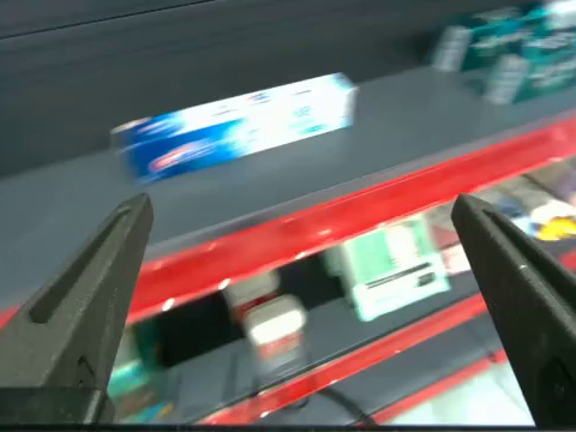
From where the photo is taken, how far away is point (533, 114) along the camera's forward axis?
1.282ft

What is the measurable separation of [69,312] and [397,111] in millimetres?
379

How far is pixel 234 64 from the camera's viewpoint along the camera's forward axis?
1.642 ft

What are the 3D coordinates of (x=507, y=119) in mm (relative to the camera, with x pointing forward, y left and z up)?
(386, -209, 92)

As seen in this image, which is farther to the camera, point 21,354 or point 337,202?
point 337,202

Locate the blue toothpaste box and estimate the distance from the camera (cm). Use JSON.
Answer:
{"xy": [241, 120], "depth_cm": 33.3}

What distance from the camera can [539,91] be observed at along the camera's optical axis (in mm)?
406

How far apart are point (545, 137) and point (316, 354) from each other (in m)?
0.47

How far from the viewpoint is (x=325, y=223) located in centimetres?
33.7

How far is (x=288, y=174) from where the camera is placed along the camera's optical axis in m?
0.34

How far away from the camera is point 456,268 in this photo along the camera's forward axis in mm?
761

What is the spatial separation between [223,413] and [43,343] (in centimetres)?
61.4

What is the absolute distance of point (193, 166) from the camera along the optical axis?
345mm

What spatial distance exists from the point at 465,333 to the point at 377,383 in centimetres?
28.9

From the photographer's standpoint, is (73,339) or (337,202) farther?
(337,202)

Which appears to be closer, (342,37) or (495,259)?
(495,259)

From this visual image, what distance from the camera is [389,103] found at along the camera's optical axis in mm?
412

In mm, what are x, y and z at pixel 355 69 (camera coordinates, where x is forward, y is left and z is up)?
(467, -78, 172)
